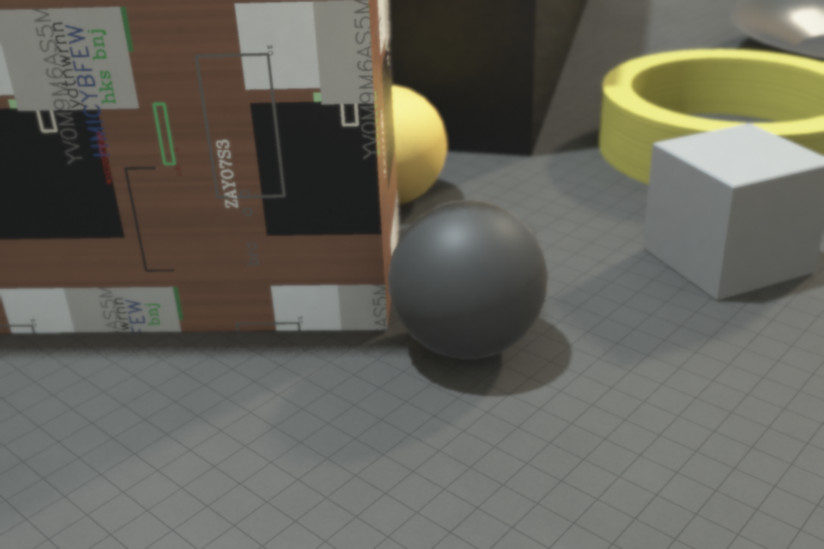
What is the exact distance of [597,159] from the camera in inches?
13.69

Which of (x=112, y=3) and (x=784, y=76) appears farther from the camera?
(x=784, y=76)

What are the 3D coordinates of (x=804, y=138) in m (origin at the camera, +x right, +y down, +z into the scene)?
(0.127, -0.044, 0.300)

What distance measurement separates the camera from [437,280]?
215 millimetres

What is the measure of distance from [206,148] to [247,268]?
0.112ft

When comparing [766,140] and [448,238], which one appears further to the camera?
[766,140]

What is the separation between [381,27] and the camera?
0.793 feet

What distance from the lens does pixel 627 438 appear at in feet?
0.684

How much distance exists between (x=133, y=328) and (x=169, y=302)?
0.014 metres

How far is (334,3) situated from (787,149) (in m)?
0.136

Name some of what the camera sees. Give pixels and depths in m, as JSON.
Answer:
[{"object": "ball", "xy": [468, 279], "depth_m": 0.213}]

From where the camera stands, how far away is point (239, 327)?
0.825 feet

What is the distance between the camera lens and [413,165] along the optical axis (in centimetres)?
29.8

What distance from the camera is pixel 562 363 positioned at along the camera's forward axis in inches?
9.24

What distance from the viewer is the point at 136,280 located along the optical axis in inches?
9.66

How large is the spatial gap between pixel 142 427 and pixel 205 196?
0.058 meters

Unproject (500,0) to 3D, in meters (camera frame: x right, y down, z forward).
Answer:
(0.031, -0.096, 0.327)

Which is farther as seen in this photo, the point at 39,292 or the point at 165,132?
the point at 39,292
